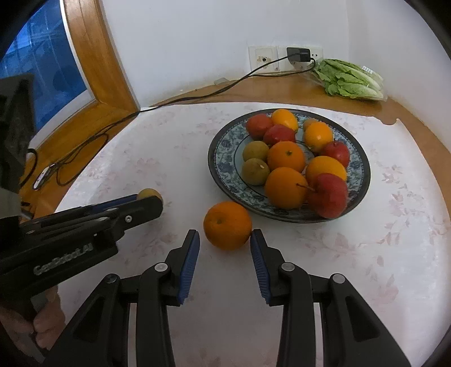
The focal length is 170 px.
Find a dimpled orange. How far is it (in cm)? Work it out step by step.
Pixel: (227, 224)
Endpoints: (216, 246), (239, 204)
Size in the image = sqrt((239 - 216)**2 + (246 - 204)**2) = 48 px
Physical size ~ 3.3 cm
Depth = focal length * physical size / size in the image = 170 * 3.3 / 48 = 11.7 cm
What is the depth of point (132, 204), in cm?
11.2
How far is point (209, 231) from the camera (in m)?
0.116
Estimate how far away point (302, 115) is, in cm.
21.0
